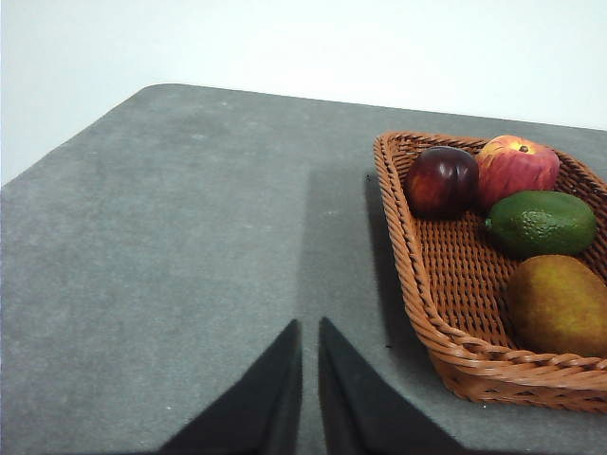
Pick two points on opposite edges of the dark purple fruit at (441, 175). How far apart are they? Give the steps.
True span: about 6.3 cm
Edges: (441, 146), (441, 218)
Span in pixels = 218 - 146 = 72 px
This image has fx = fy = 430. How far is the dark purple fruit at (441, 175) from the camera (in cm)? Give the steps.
Depth = focal length * true span / span in pixels = 430 * 6.3 / 72 = 37.6 cm
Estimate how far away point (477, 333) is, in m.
0.277
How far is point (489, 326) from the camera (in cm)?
28.5
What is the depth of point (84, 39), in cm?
65.6
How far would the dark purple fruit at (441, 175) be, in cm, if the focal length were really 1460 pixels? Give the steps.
Depth = focal length * true span / span in pixels = 1460 * 6.3 / 72 = 127.8 cm
